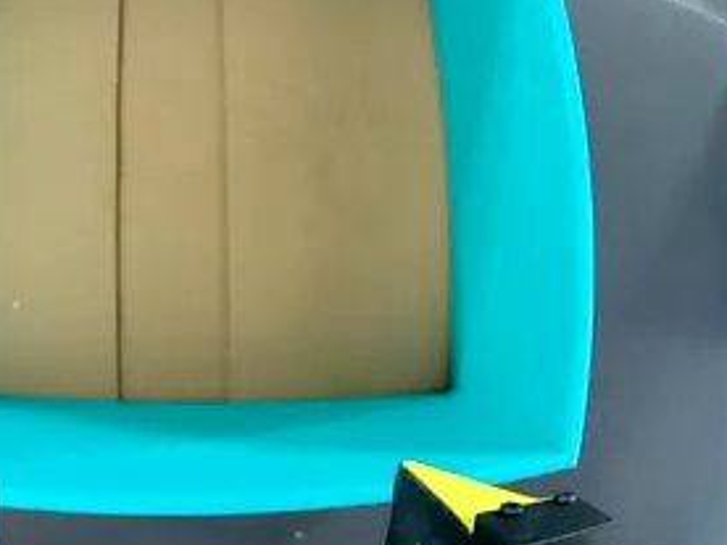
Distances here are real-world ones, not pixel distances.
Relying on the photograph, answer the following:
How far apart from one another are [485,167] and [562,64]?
92 mm

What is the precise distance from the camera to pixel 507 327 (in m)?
0.31

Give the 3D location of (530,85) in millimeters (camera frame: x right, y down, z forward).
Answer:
(90, -92, 267)

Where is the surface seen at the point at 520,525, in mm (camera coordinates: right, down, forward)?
(28, 40, 82)

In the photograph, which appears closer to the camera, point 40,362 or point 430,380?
point 40,362

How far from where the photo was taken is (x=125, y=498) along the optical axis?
18.4 cm

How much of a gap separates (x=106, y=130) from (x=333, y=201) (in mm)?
146

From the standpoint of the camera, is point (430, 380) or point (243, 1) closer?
point (243, 1)

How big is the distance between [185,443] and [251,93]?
0.21m

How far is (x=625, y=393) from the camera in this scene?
431 millimetres

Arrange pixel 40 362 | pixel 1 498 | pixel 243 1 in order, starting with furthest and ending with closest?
pixel 243 1 > pixel 40 362 > pixel 1 498

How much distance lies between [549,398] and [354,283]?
0.472 ft

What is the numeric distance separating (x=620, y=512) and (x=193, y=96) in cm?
48.8

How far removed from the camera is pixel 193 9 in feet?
1.03

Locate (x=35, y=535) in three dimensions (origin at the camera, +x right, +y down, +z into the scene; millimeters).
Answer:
(-206, 182, 295)

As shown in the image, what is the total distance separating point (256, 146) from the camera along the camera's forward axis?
328 millimetres

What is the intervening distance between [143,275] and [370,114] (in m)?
0.17

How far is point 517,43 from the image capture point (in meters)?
0.27

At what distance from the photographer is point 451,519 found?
0.09 meters

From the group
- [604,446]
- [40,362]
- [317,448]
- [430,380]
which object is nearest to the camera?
[317,448]

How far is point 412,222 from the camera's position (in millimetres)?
361

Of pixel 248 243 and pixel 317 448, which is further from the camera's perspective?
pixel 248 243

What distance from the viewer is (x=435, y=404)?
340mm
